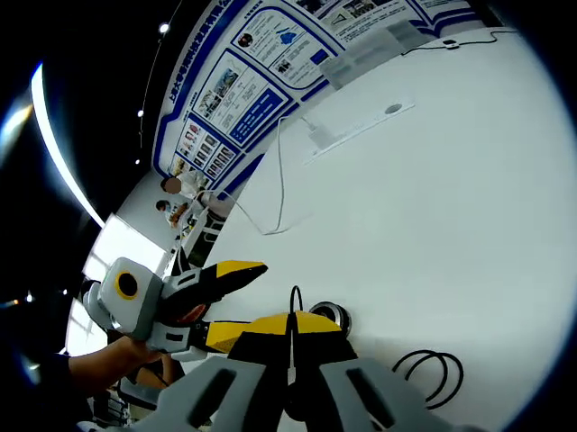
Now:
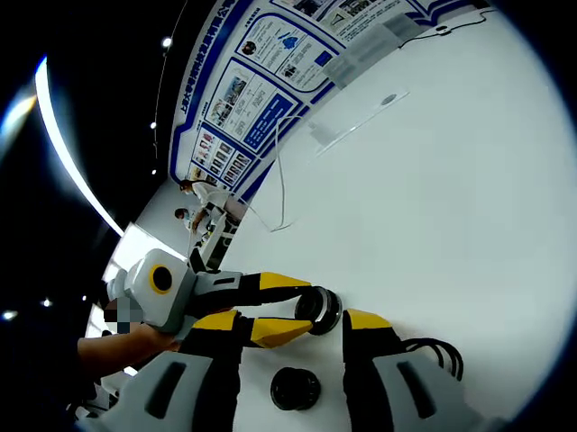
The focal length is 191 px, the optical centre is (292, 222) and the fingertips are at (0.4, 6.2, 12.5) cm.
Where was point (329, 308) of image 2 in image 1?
[341, 324]
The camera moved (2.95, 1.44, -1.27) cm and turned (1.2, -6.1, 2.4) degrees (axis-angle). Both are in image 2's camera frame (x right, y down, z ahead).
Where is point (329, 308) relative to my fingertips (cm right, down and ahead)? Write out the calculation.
Same point in image 1: (341, 324)
Lens distortion: too large to triangulate
Estimated depth ≈ 13.8 cm
Right of the camera ≈ 2.9 cm
Down from the camera ≈ 6.8 cm
From the fingertips = (right, down, depth) − fingertips = (2.9, 6.8, 13.8) − (0.4, 6.2, 12.5) = (2.5, 0.6, 1.3) cm
Would closing now pinch that exact spot? maybe
